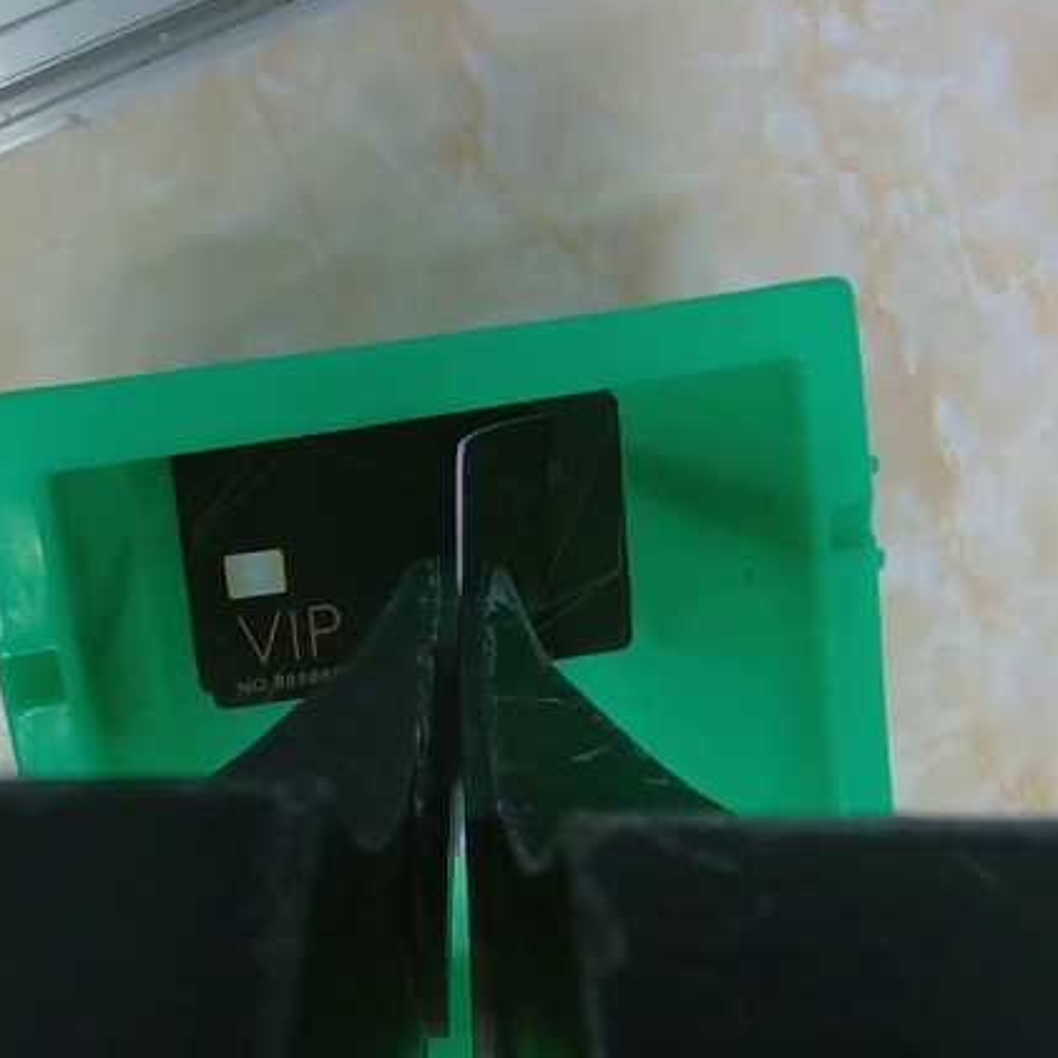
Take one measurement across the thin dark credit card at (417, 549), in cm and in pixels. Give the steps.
Real size ≈ 8.2 cm
Edges: (187, 584), (624, 518)
Size in the image = √((624 - 187)² + (584 - 518)²) = 442 px
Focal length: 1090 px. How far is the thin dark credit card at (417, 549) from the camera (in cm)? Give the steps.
Distance = focal length · real size / size in the image = 1090 · 8.2 / 442 = 20.2 cm
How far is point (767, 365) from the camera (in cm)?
15.6
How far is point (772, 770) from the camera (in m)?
0.18
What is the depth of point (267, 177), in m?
0.21
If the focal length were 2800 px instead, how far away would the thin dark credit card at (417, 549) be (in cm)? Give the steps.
Distance = focal length · real size / size in the image = 2800 · 8.2 / 442 = 51.9 cm
